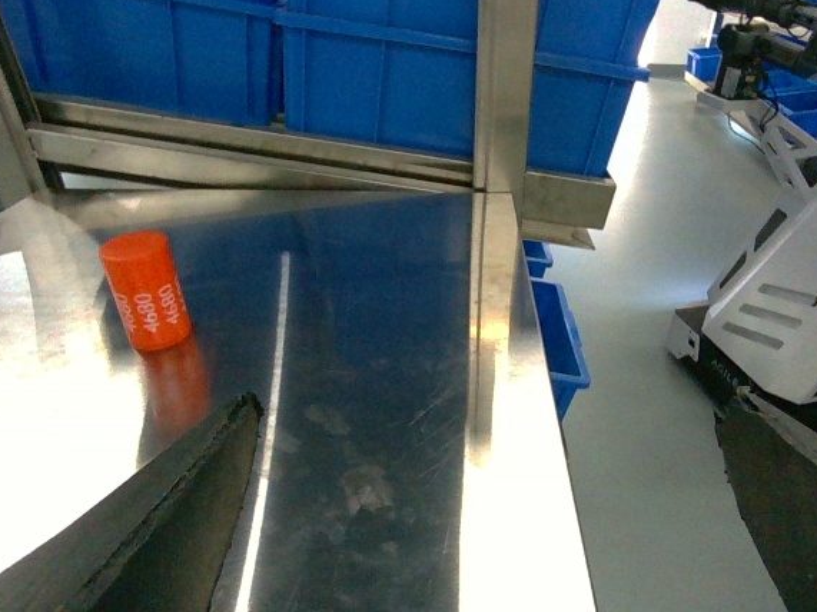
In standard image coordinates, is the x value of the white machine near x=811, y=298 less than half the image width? no
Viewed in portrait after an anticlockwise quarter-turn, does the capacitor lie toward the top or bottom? bottom
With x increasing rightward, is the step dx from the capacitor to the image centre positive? yes
